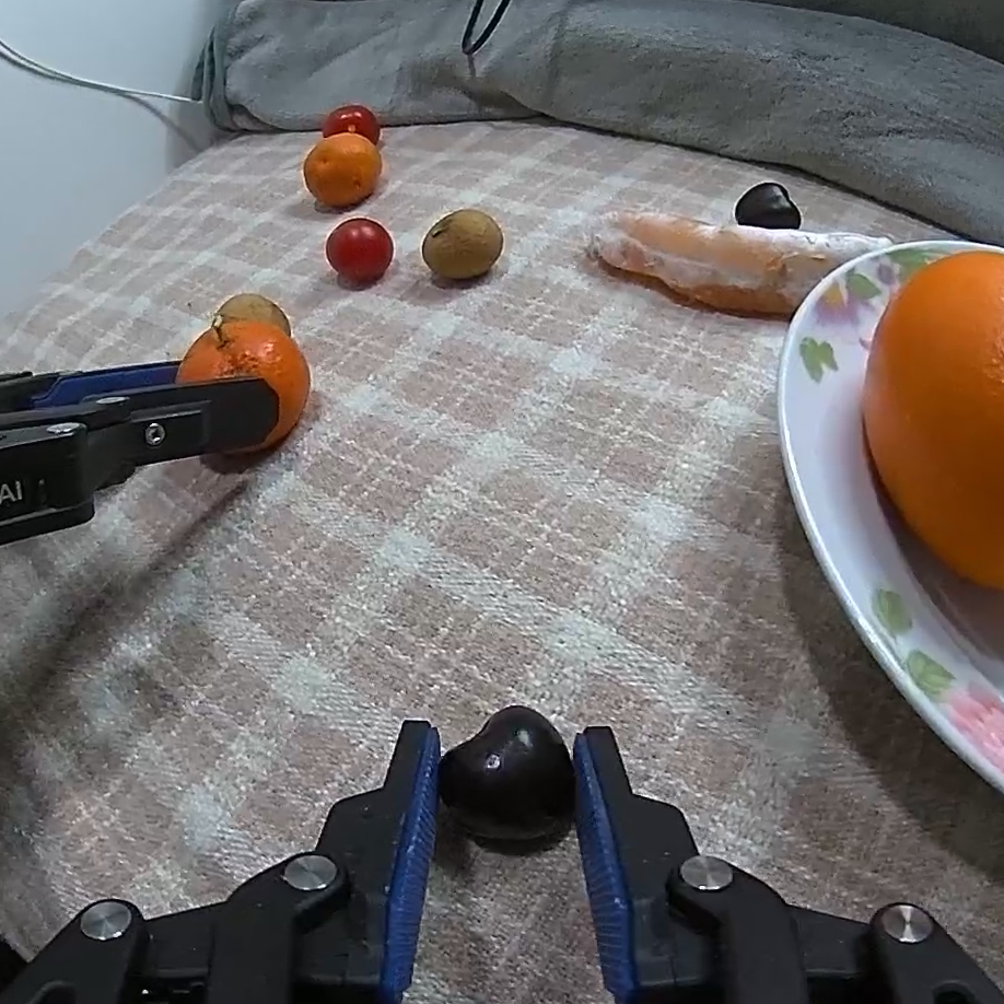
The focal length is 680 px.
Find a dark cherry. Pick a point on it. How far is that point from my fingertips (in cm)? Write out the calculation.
Where the fingertips would meet: pixel (503, 759), depth ≈ 12.9 cm
Dark cherry: pixel (505, 775), depth ≈ 11.1 cm
Ahead = object depth - fingertip depth = 11.1 - 12.9 = -1.8 cm
Right of the fingertips ≈ 0.0 cm
Down from the fingertips ≈ -0.2 cm
Distance = √(ahead² + right² + down²) = √((-1.8)² + 0.0² + (-0.2)²) = 1.8 cm
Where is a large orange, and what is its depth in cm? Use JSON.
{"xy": [997, 419], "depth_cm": 9.2}
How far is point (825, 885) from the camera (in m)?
0.106
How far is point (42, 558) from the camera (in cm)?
18.3
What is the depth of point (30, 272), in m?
0.332
